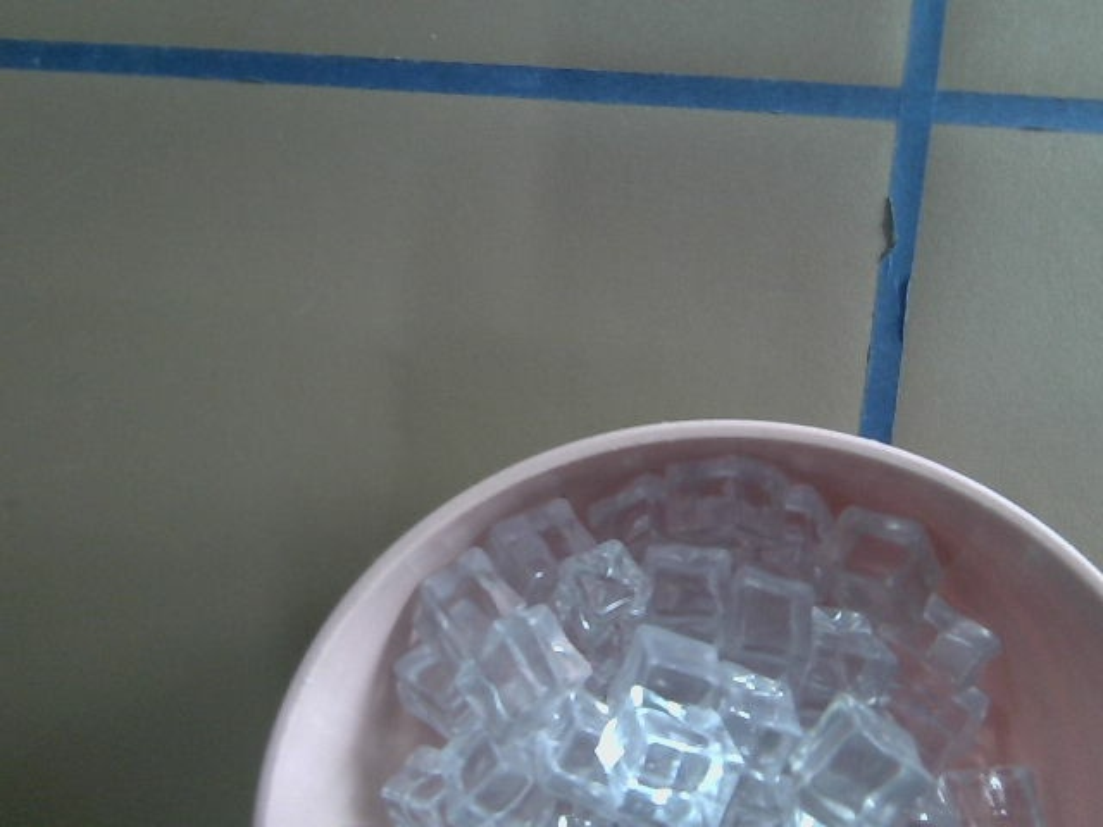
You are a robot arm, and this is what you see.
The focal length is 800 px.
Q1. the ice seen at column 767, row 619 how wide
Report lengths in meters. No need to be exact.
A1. Around 0.02 m across.

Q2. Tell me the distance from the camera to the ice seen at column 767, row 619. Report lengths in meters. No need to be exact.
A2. 0.21 m.

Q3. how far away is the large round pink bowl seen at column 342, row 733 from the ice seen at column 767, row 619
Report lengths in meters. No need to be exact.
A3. Around 0.11 m.

